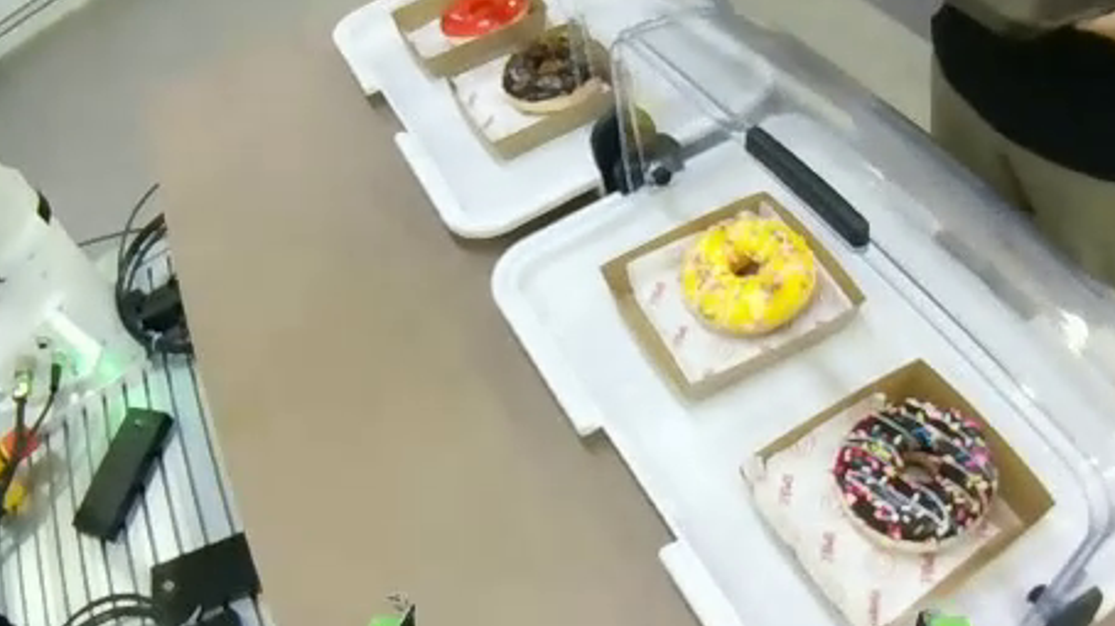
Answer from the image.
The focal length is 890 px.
Suppose I mirror this picture across its vertical axis. Would the cardboard tray @ (809, 337) then appear on the left or right?
Left.
Would the horizontal pixel coordinate of the centre be larger than that of the cardboard tray @ (809, 337)?
No.
If the camera had to face the yellow donut @ (750, 276) squarely, which way would it rotate, left or right?
Right.
